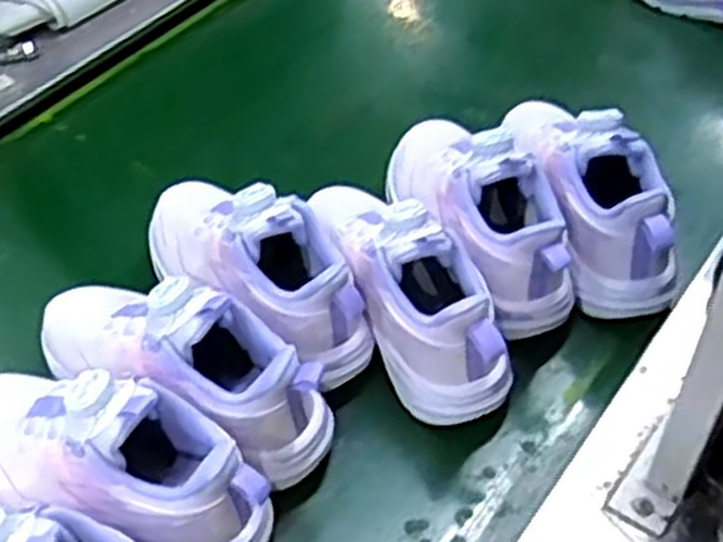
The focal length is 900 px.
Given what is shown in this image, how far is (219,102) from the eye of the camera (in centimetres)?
83.9

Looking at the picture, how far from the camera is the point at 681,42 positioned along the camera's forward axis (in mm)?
929

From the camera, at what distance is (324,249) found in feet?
1.96

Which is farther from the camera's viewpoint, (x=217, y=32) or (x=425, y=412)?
(x=217, y=32)

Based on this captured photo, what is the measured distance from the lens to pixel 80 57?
865 mm

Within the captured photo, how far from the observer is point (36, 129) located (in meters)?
0.81

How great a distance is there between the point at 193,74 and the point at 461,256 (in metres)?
0.41

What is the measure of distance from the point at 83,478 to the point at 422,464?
21.4 centimetres

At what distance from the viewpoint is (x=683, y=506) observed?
511 mm

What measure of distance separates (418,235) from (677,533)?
0.721 ft

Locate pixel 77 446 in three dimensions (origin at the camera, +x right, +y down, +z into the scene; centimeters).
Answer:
(-15.0, 9.3, 46.3)

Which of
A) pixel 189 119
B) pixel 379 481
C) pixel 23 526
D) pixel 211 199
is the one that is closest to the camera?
pixel 23 526

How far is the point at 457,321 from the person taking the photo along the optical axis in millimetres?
521

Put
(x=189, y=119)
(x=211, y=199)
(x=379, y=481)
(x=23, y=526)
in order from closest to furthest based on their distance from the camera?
(x=23, y=526) < (x=379, y=481) < (x=211, y=199) < (x=189, y=119)

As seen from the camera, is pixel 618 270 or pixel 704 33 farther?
pixel 704 33

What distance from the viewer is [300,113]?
0.83 metres

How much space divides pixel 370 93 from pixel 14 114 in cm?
33.1

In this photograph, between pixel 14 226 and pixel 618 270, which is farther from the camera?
pixel 14 226

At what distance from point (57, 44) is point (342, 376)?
1.636 feet

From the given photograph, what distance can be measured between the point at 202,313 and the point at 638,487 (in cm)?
26.0

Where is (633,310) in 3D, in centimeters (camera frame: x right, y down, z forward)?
(18.3, 2.7, 63.1)

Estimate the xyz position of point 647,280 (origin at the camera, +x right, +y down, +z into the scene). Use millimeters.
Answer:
(187, 7, 616)

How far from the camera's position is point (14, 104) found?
31.96 inches
